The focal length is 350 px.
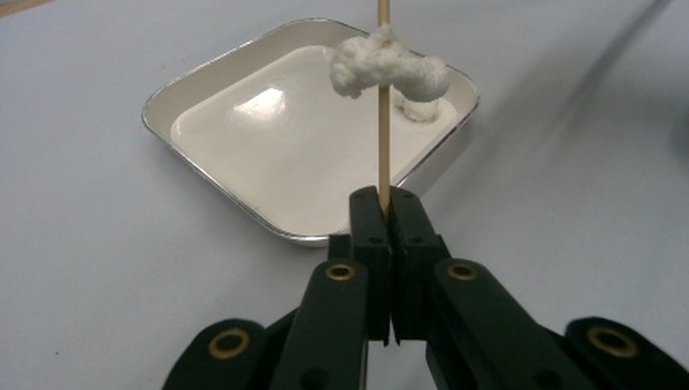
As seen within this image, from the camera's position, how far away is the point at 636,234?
16.2 centimetres

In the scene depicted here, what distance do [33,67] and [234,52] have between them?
0.519ft

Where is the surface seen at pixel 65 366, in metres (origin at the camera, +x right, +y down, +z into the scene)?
(-0.103, 0.063, 0.129)

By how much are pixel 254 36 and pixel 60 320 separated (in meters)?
0.23

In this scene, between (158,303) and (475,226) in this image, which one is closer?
(158,303)

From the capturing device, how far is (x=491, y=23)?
290 millimetres

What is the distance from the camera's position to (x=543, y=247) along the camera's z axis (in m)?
0.16

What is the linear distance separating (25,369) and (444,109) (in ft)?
0.76

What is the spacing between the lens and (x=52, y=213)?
0.17 m

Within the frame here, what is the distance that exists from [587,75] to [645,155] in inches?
3.06

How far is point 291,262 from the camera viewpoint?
0.509 ft

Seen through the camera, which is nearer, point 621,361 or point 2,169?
point 621,361

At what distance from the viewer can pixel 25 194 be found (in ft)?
0.59

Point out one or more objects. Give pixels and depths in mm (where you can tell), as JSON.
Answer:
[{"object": "thin wooden skewer", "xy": [382, 106]}, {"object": "white tray", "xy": [212, 73], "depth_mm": 224}]

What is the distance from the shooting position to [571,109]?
219 mm

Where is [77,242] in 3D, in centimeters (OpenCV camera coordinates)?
(-12.5, 2.2, 16.3)

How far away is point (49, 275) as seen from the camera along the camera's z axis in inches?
6.00
